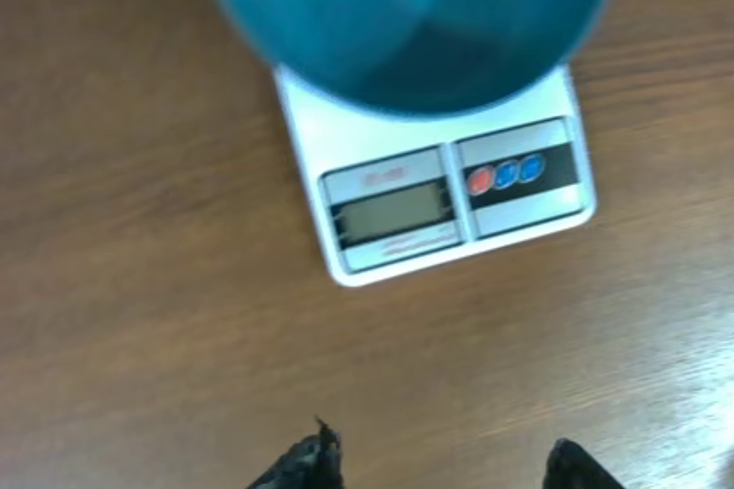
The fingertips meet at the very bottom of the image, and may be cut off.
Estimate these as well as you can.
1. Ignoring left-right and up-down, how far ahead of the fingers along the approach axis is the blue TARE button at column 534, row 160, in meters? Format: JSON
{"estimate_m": 0.242}
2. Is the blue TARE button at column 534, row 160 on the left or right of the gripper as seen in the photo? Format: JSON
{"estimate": "right"}
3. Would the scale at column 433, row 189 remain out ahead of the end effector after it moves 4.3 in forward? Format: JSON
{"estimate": true}
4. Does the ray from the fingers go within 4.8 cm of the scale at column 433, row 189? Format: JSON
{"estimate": true}
